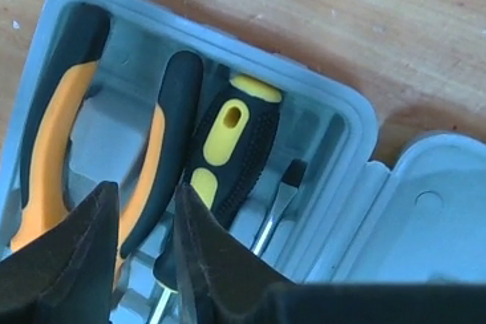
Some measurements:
**Question:** Judging by the photo, is the case located at (461, 211) more to the left or more to the right than the yellow-and-black screwdriver located at (234, 133)?
**Answer:** right

**Question:** If the goal is to move the gripper away from the pliers located at (72, 63), is the correct sideways direction left or right?
**Answer:** right

**Question:** In this photo, which way must the case located at (461, 211) travel vertically to reach the pliers located at (72, 63): up or down?
**Answer:** up

**Question:** The yellow-and-black screwdriver located at (234, 133) stays where it is. Does the case located at (461, 211) need to move up or down in the image to get there?
**Answer:** up

